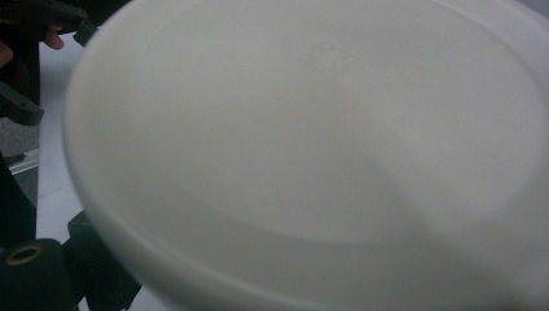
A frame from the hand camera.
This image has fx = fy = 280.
Is it the spot at pixel [61, 193] or the spot at pixel [55, 40] that's farther from the camera? -> The spot at pixel [55, 40] is farther.
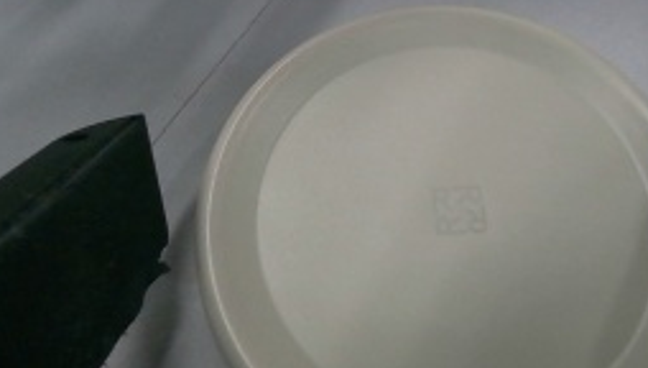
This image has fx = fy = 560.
Is it the spot at pixel [184, 85] or the spot at pixel [235, 187] that's farther from the camera? -> The spot at pixel [184, 85] is farther.
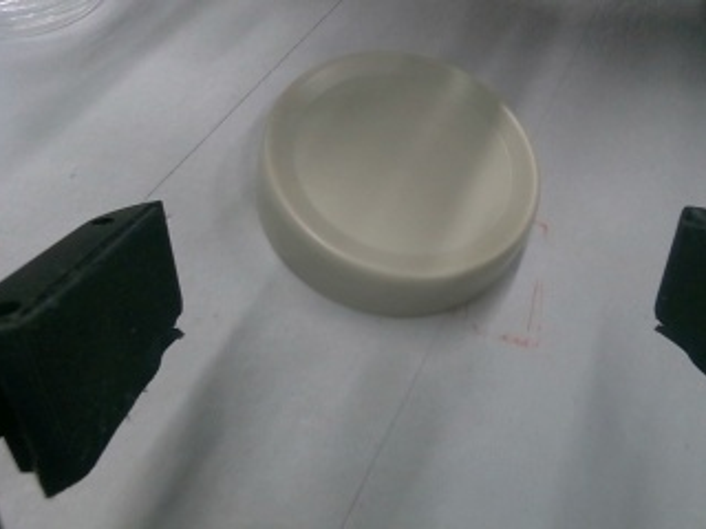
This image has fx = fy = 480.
Is it the spot at pixel [466, 181] or the spot at pixel [144, 87] that's farther from the camera? -> The spot at pixel [144, 87] is farther.
